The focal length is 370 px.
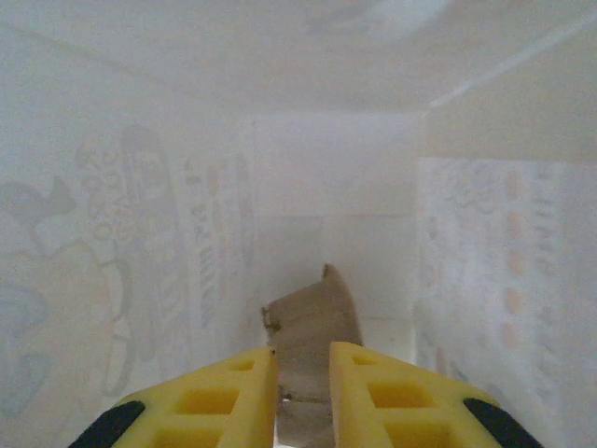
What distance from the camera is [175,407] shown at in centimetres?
6.4

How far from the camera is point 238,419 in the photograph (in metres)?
0.059

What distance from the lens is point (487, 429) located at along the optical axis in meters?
0.055

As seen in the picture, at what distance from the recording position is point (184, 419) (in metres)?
0.059

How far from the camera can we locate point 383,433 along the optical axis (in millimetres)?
55

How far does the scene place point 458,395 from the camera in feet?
0.212

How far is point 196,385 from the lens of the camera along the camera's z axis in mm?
71

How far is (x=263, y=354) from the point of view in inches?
3.33

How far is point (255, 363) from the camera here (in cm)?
8.0
